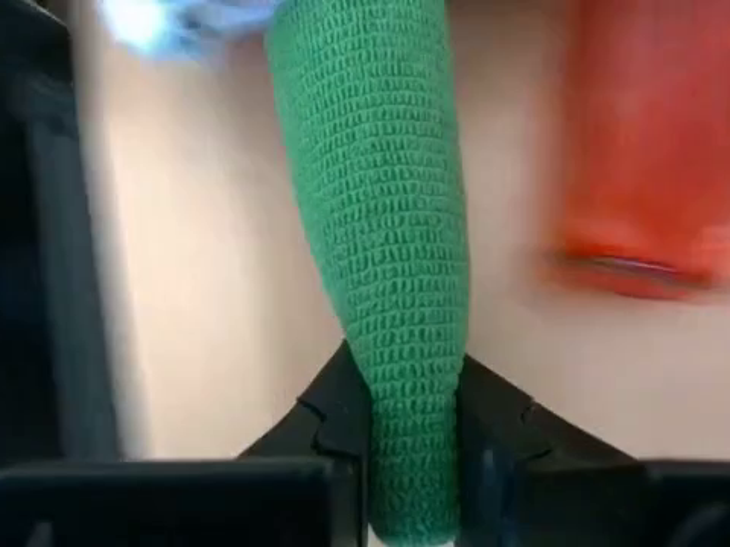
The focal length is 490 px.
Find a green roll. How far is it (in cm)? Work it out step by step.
Pixel: (358, 50)
Endpoints: (322, 277), (467, 259)
Size in the image = √((467 - 322)² + (277 - 259)²) = 146 px
Real size ≈ 2.7 cm
Depth = focal length × real size / size in the image = 490 × 2.7 / 146 = 9.1 cm
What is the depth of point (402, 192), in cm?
8.6
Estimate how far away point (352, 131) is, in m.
0.09
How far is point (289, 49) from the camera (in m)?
0.10
